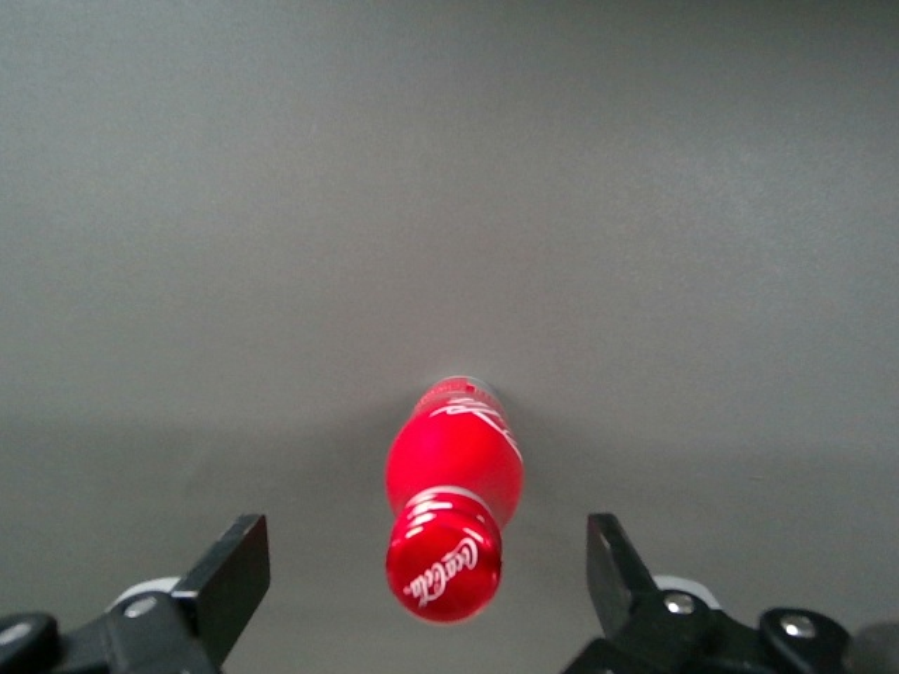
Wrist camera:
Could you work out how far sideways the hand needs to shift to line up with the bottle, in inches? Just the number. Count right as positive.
0.4
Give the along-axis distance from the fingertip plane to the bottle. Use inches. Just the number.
0.8
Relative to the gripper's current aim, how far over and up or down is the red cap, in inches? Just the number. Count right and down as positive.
0.3, 0.0
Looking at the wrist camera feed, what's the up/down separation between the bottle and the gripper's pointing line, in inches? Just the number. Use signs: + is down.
-0.4
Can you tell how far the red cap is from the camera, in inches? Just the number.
5.5
